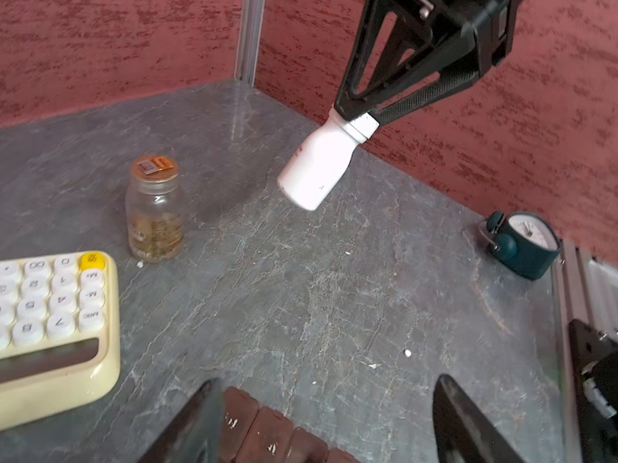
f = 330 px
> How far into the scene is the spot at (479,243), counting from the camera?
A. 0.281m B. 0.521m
B
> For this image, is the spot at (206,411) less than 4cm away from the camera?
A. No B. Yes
A
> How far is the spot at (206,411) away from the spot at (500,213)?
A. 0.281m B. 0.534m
B
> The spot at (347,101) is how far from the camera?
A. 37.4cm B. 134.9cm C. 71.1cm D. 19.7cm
D
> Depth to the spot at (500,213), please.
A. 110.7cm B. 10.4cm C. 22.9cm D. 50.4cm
D
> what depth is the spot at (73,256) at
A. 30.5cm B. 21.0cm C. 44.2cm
A
